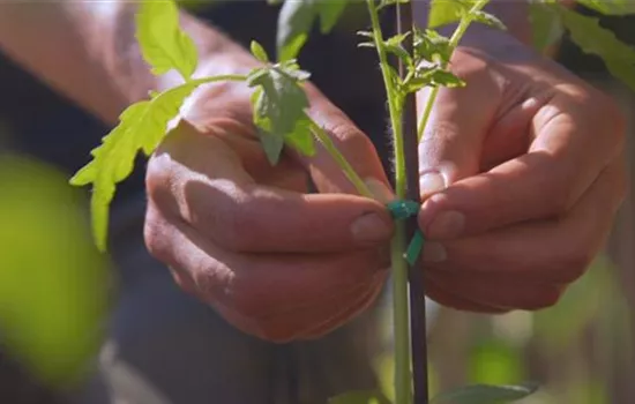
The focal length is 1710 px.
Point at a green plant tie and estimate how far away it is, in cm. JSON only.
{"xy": [404, 214], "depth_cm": 53.5}
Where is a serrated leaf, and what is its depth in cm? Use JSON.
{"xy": [126, 150], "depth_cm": 54.1}
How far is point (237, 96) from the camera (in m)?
0.637
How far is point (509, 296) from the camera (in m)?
0.601
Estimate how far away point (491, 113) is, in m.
0.612
